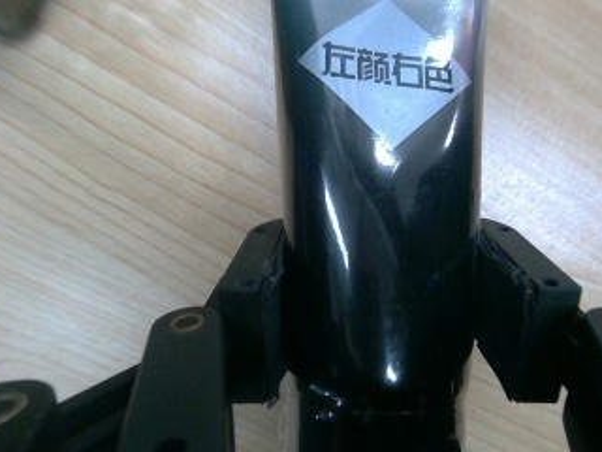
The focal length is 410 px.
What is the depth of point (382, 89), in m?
0.07
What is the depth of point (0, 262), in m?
0.14
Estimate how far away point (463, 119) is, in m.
0.07
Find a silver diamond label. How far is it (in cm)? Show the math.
Location: (386, 66)
Edge pixels: (350, 106), (424, 31)
Apparent size = √((424 − 350)² + (106 − 31)²) = 105 px
Real size ≈ 1.9 cm
Depth = focal length × real size ÷ apparent size = 410 × 1.9 ÷ 105 = 7.4 cm
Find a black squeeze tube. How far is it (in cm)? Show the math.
Location: (380, 176)
Edge pixels: (286, 226), (476, 226)
Apparent size = 476 − 286 = 190 px
Real size ≈ 3.7 cm
Depth = focal length × real size ÷ apparent size = 410 × 3.7 ÷ 190 = 8.0 cm
